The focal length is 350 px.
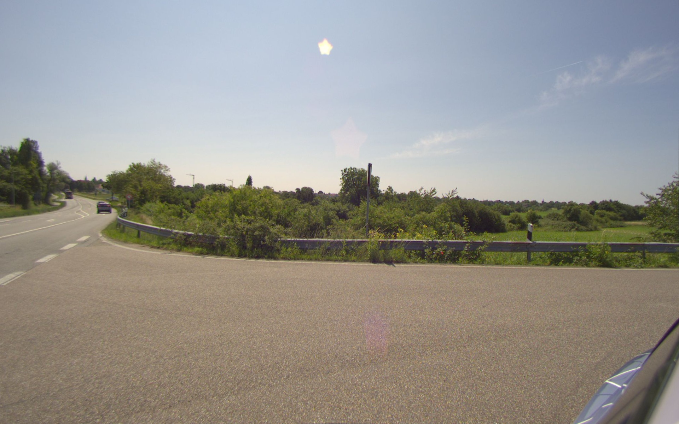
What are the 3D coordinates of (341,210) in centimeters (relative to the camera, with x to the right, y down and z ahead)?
(96, 37, 5356)

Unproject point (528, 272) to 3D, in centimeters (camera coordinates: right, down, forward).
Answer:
(453, 145, 822)

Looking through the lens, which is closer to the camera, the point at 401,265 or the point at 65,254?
the point at 401,265

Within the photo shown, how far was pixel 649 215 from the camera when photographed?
64.9ft

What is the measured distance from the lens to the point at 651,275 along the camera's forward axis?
26.8 ft

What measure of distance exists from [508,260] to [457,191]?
202 feet

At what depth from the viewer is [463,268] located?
8.59 metres

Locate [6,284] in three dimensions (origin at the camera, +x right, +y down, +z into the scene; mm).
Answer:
(-6038, 1357, 6449)

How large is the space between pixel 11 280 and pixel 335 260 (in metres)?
6.88

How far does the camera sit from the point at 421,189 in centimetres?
6385

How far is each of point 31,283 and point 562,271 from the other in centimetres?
1132

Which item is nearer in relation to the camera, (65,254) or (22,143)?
(65,254)

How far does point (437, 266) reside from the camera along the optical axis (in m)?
8.73

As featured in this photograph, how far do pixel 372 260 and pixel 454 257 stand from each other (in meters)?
2.61

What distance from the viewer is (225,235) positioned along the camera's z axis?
35.2ft

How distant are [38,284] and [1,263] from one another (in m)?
3.66

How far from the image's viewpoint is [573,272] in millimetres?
8304

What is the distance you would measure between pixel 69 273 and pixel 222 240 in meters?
3.79

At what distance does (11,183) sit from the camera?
57.7 metres

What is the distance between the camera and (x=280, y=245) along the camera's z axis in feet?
33.8

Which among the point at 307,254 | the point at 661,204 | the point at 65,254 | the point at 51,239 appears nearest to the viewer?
the point at 307,254

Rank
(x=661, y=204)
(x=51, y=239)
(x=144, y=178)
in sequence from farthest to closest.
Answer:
(x=144, y=178), (x=661, y=204), (x=51, y=239)

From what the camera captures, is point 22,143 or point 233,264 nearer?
point 233,264
